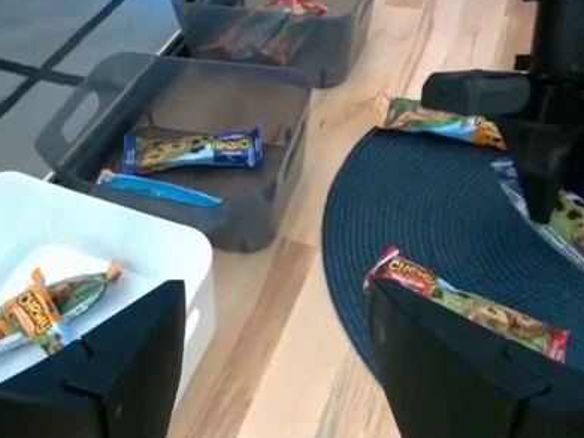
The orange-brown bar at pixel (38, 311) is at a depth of 30.9 cm.
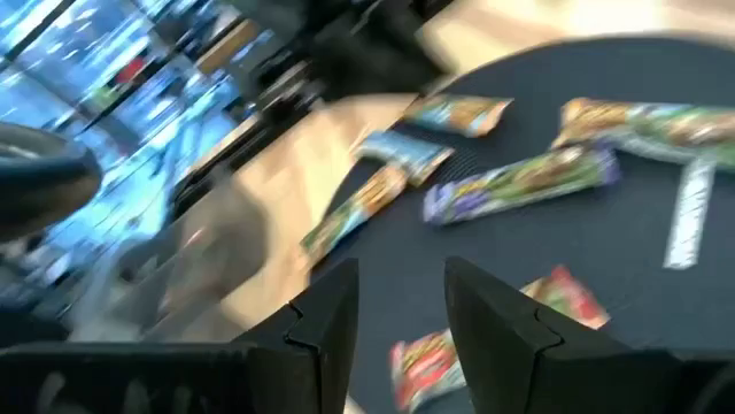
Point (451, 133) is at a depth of 38.5 cm.
